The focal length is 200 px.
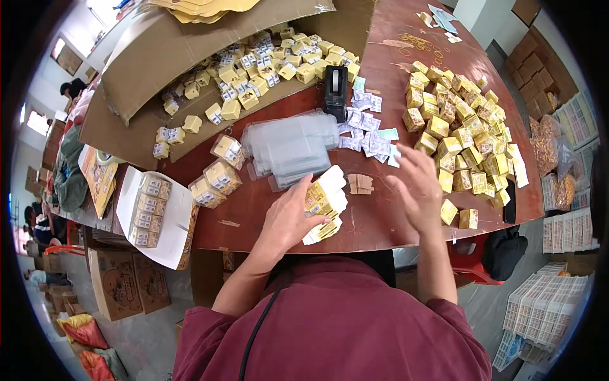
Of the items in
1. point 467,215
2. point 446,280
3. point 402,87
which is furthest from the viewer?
point 402,87

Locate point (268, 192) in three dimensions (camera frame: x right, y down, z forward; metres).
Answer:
(-0.092, -0.002, 0.446)

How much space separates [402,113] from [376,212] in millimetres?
286

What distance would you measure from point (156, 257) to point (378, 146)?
2.133 feet

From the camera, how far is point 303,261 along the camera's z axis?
0.45 meters

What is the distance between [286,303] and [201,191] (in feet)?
0.96

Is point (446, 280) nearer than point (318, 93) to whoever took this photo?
Yes

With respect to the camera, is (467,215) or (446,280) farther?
(467,215)

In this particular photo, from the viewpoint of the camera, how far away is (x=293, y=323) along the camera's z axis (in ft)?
0.66

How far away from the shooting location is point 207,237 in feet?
1.44

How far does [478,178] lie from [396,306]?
15.18 inches

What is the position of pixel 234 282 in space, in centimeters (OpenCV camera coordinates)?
(-13.3, 16.1, 30.6)

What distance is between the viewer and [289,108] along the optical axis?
496 millimetres

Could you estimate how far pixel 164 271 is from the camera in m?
1.01

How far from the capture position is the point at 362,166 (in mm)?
450

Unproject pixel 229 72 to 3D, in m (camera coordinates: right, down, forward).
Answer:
(-0.220, -0.336, 0.434)

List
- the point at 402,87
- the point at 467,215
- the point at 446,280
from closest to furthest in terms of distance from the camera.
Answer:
the point at 446,280
the point at 467,215
the point at 402,87

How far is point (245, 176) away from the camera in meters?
0.46

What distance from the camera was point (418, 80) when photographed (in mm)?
427

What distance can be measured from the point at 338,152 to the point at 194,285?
801 mm

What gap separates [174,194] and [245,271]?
333 mm

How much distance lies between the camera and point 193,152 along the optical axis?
48.4 cm
